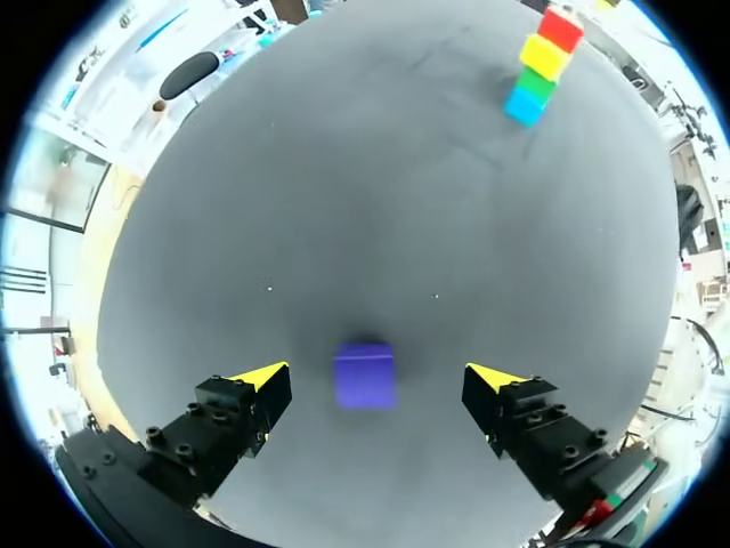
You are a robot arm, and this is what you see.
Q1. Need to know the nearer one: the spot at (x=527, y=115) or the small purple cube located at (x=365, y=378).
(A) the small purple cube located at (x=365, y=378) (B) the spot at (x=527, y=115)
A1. (A)

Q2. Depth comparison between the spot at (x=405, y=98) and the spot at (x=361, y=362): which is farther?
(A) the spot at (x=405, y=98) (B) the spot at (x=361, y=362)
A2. (A)

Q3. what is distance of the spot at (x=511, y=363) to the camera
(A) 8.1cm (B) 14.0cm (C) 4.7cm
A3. (B)

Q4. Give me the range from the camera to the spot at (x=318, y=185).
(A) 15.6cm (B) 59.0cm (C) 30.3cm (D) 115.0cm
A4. (A)

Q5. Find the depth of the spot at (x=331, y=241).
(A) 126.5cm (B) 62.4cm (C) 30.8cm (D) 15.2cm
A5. (D)

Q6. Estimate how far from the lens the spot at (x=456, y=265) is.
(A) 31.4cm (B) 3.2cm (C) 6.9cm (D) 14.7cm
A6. (D)

